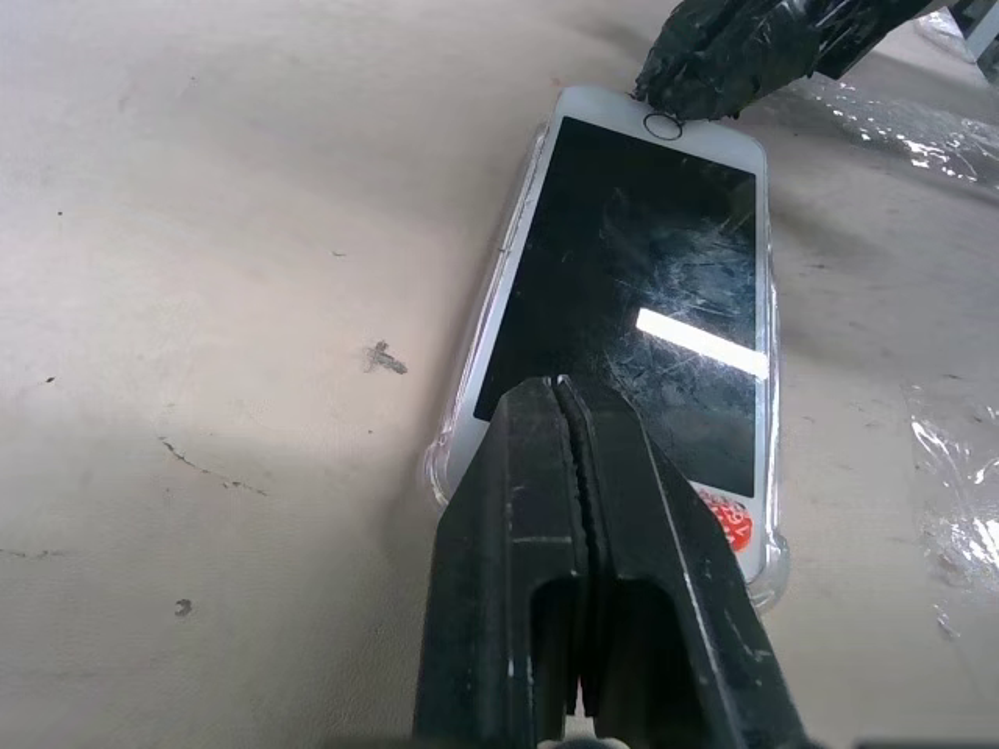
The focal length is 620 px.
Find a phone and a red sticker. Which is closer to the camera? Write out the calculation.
Phone: at (632, 281), depth ≈ 12.6 cm
Red sticker: at (734, 515), depth ≈ 10.3 cm
Compare the depths: 10.3 < 12.6
Answer: red sticker
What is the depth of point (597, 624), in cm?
6.1
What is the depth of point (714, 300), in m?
0.13
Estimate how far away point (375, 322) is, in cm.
11.4
